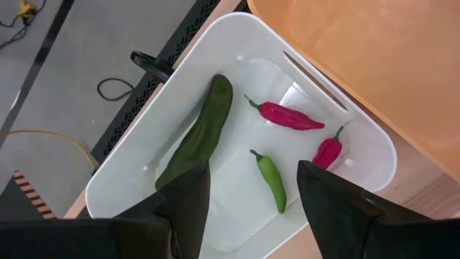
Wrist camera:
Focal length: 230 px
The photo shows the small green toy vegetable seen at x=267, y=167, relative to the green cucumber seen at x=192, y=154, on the right.
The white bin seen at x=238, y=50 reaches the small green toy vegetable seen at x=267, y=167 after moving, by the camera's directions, 3 cm to the right, 10 cm down and 2 cm forward.
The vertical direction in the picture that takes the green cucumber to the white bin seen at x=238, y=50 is up.
